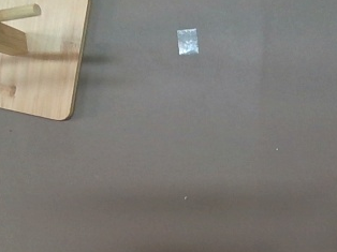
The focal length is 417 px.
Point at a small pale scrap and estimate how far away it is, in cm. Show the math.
Pixel: (189, 41)
Edge pixels: (186, 29), (189, 55)
Span in pixels = √((189 − 186)² + (55 − 29)²) = 26 px
Actual span ≈ 3.1 cm
Distance = focal length × actual span ÷ span in pixels = 417 × 3.1 ÷ 26 = 49.7 cm
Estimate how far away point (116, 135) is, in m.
0.528
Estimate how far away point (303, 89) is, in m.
0.519
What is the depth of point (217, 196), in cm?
54.0
